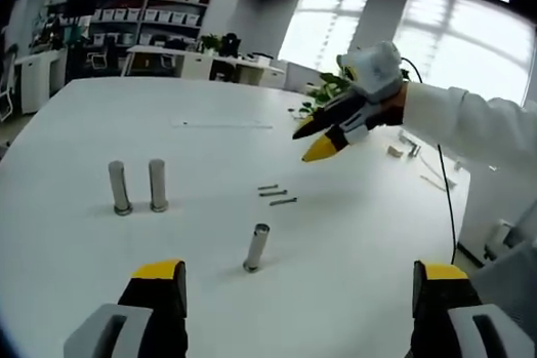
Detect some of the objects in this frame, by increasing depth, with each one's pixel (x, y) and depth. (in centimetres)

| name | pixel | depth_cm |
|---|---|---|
| metal cylinder | [122, 204] | 19.6 |
| metal cylinder | [251, 263] | 20.8 |
| metal cylinder | [159, 202] | 22.7 |
| green potted plant | [211, 43] | 284.5 |
| white desk | [252, 72] | 328.7 |
| office chair | [224, 71] | 376.3 |

